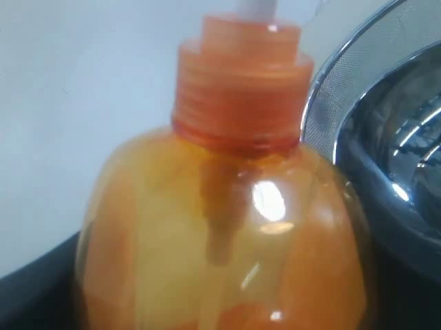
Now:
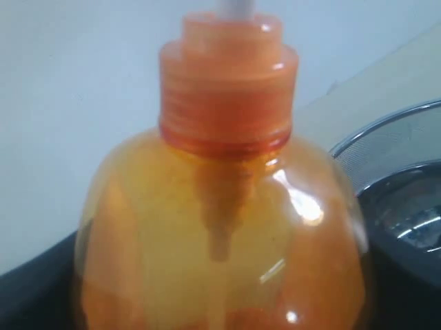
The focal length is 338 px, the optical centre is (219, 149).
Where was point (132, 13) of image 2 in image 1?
out of view
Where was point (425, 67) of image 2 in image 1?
out of view
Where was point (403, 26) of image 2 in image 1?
out of view
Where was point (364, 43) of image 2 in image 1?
out of view
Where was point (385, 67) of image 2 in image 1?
out of view
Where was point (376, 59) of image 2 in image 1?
out of view
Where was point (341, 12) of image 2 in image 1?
out of view
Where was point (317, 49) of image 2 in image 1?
out of view
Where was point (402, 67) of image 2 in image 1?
out of view
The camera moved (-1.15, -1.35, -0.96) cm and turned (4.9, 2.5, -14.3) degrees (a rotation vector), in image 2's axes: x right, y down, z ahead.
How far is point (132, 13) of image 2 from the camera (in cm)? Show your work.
Same point in image 1: out of view, so can't triangulate
Depth ≈ 36.5 cm
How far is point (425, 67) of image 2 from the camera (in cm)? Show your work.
Same point in image 1: out of view, so can't triangulate
Depth ≈ 44.9 cm
